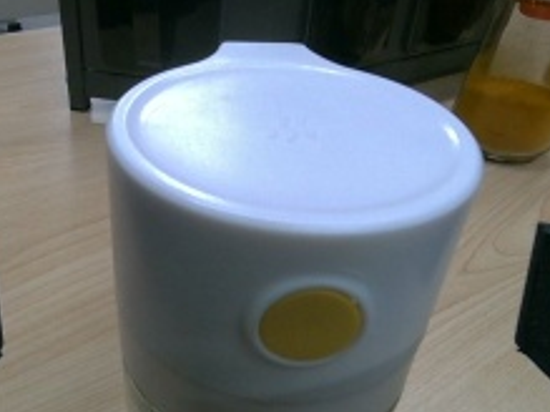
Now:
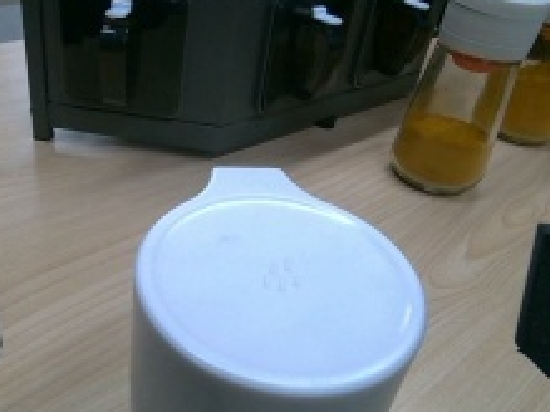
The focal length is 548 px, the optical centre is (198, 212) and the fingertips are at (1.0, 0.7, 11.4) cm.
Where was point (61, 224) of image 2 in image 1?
[89, 187]
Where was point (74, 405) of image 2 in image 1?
[86, 361]
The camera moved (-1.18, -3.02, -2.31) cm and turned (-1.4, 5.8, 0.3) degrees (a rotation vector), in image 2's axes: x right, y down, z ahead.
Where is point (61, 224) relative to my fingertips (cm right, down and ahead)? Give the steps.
Same point in image 1: (89, 187)
Lens distortion: small
With the camera's turn undone = (89, 187) rotated by (1.4, -5.8, -0.3) degrees = (30, 173)
Shift in y = 173 - 224 = -51 px
Pixels from centre = 173 - 212 = -39 px
Depth = (focal length * move down - pixels from centre * move ahead) / shift = (548 * (-3.02) - (-39) * (-2.31)) / (-51) = (-1654.96 - 90.09) / (-51) = -1745.05 / (-51) = 34.2 cm
Right of the camera = (x - centre x) * depth / focal length = (61 - 198) * 34.2 / 548 = -8.6 cm
Down from the camera = (y - centre y) * depth / focal length = (224 - 212) * 34.2 / 548 = 0.7 cm
From the fingertips = (right, down, depth) - fingertips = (-8.6, 0.7, 34.2) - (1.0, 0.7, 11.4) = (-9.6, 0.0, 22.8) cm
Would the fingertips close on that exact spot? no
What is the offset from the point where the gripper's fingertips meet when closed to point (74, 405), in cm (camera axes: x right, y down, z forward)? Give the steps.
Same point in image 1: (86, 361)
Lens distortion: small
With the camera's turn undone = (86, 361) rotated by (1.4, -5.8, -0.3) degrees = (28, 351)
Shift in y = 351 - 405 = -54 px
Pixels from centre = 351 - 212 = 139 px
Depth = (focal length * move down - pixels from centre * move ahead) / shift = (548 * (-3.02) - 139 * (-2.31)) / (-54) = (-1654.96 - (-321.09)) / (-54) = -1333.87 / (-54) = 24.7 cm
Right of the camera = (x - centre x) * depth / focal length = (74 - 198) * 24.7 / 548 = -5.6 cm
Down from the camera = (y - centre y) * depth / focal length = (405 - 212) * 24.7 / 548 = 8.7 cm
From the fingertips = (right, down, depth) - fingertips = (-5.6, 8.7, 24.7) - (1.0, 0.7, 11.4) = (-6.6, 8.0, 13.3) cm
Would the fingertips close on that exact spot? no
